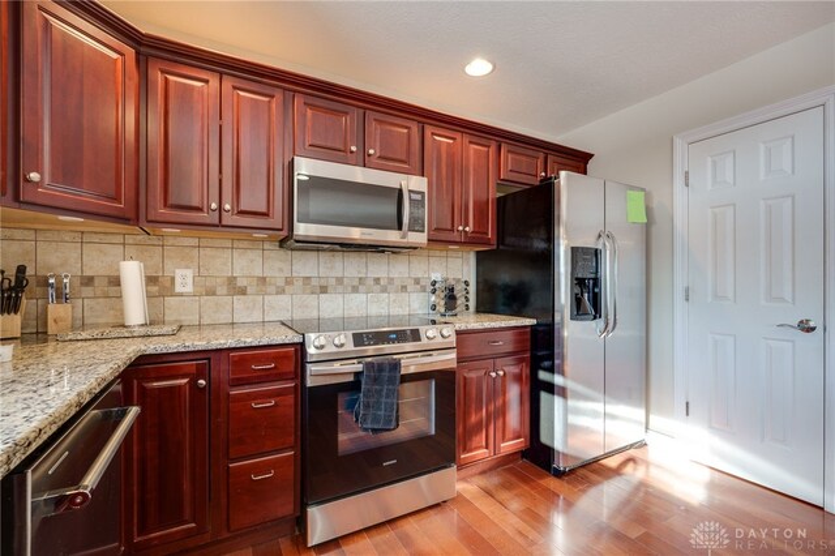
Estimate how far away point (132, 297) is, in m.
1.76
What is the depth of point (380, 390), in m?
1.76
